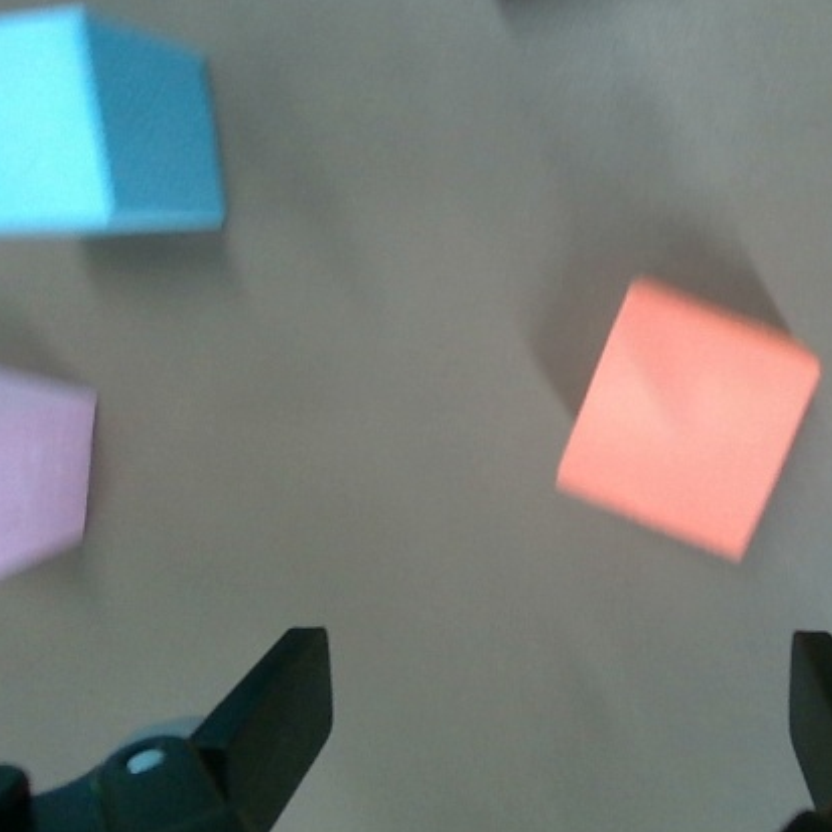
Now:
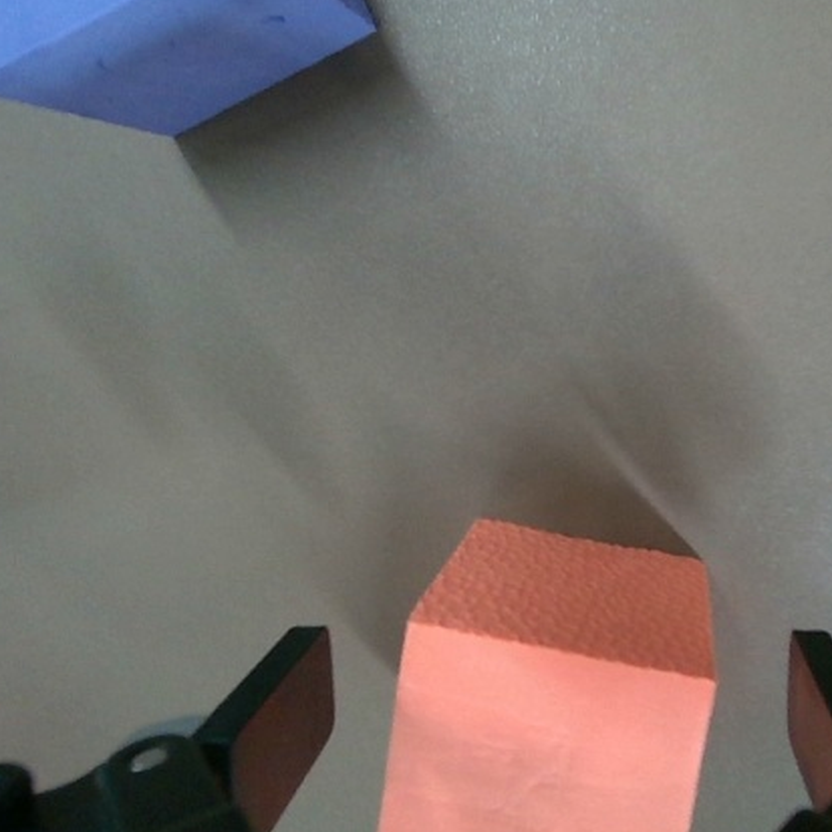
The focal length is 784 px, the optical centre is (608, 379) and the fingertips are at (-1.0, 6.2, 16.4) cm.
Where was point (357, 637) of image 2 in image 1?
[538, 367]
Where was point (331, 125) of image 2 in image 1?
out of view
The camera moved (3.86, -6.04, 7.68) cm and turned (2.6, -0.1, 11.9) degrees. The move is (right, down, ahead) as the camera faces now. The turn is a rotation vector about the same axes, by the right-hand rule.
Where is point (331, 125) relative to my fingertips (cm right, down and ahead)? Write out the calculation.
Same point in image 1: out of view, so can't triangulate
Depth ≈ 19.0 cm
Right of the camera = (x − centre x) × depth / focal length = (331 − 608) × 19.0 / 784 = -6.7 cm
Down from the camera = (y − centre y) × depth / focal length = (125 − 379) × 19.0 / 784 = -6.2 cm
Offset = (right, down, depth) − fingertips = (-6.7, -6.2, 19.0) − (-1.0, 6.2, 16.4) = (-5.7, -12.4, 2.6) cm
Would the fingertips close on that exact spot? no
